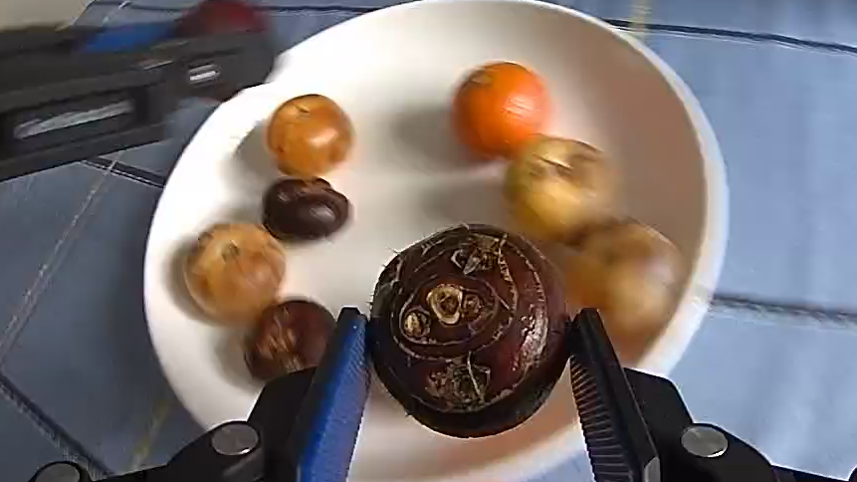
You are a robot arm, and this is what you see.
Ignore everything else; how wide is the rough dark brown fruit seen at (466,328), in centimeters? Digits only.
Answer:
3.8
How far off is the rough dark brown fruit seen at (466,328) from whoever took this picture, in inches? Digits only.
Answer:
4.5
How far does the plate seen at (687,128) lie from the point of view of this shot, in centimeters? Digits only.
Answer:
24.3
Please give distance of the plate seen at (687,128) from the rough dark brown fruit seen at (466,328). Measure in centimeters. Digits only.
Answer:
16.5
